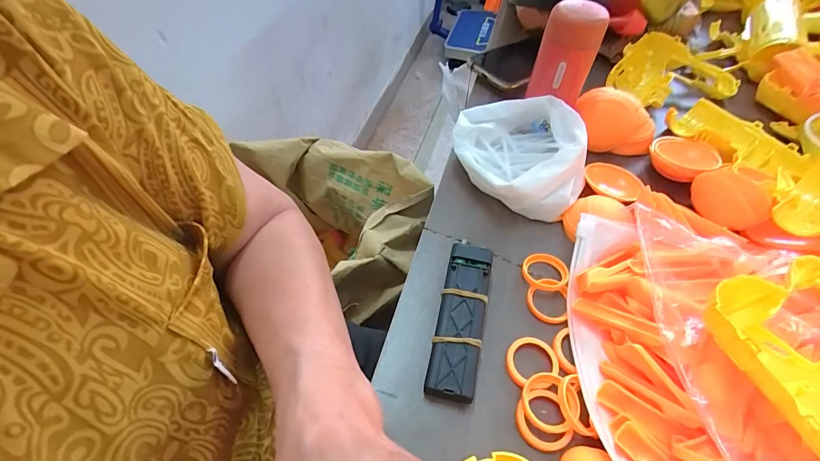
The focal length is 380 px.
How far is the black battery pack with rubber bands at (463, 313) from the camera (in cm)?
26.8
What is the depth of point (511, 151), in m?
0.320
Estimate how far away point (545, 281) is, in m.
0.297
